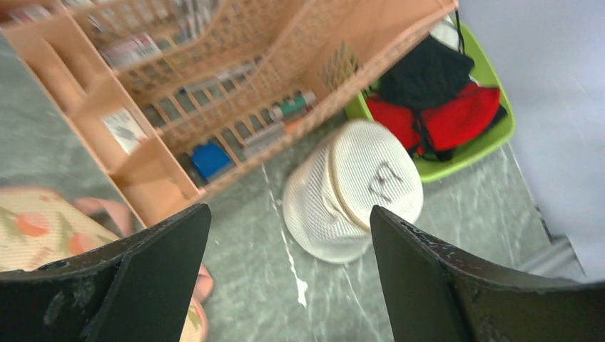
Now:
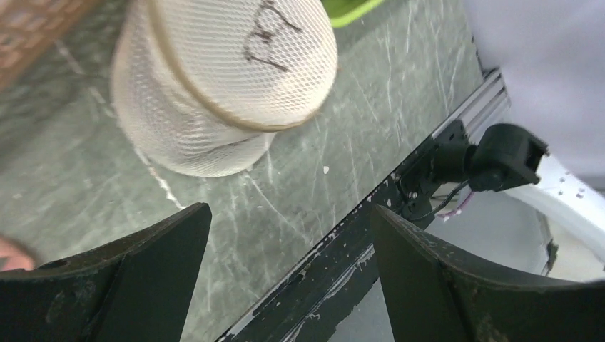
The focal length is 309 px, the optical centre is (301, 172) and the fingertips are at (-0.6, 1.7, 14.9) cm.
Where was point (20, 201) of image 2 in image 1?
[217, 245]
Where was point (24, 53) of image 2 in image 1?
[246, 167]
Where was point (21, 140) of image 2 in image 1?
[230, 211]
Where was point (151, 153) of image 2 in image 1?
[297, 234]
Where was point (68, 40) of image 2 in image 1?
[267, 164]
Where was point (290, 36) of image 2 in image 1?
[395, 183]
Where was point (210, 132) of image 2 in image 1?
[343, 226]
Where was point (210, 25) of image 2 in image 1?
[354, 170]
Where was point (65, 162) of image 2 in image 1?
[245, 229]
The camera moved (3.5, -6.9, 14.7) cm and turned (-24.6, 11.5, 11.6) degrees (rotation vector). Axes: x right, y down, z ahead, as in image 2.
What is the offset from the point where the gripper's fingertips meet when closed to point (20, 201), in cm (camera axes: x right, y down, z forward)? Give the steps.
In image 1: (217, 245)
Lens distortion: small
Corrected for the turn = (217, 245) rotated by (24.6, -11.5, -11.6) degrees = (152, 134)
Shift in x = 152 - 20 = 132 px
Pixels from centre = 152 - 301 = -149 px
Depth = (focal length * move right - pixels from centre * move ahead) / shift = (309 * 3.5 - (-149) * 14.7) / 132 = (1081.5 - (-2190.3)) / 132 = 3271.8 / 132 = 24.8 cm
Right of the camera: about -22.9 cm
Down from the camera: about 2.3 cm
Offset = (right, down, depth) - fingertips = (-22.9, 2.3, 24.8) - (-0.6, 1.7, 14.9) = (-22.3, 0.6, 9.9) cm
Between the fingers? no
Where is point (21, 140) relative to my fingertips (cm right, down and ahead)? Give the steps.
In image 1: (230, 211)
Lens distortion: small
Corrected for the turn = (230, 211) rotated by (24.6, -11.5, -11.6) degrees = (153, 96)
Shift in x = 153 - 21 = 132 px
Pixels from centre = 153 - 301 = -148 px
Depth = (focal length * move right - pixels from centre * move ahead) / shift = (309 * 3.5 - (-148) * 14.7) / 132 = (1081.5 - (-2175.6)) / 132 = 3257.1 / 132 = 24.7 cm
Right of the camera: about -22.8 cm
Down from the camera: about -2.6 cm
Offset = (right, down, depth) - fingertips = (-22.8, -2.6, 24.7) - (-0.6, 1.7, 14.9) = (-22.2, -4.3, 9.8) cm
Between the fingers? no
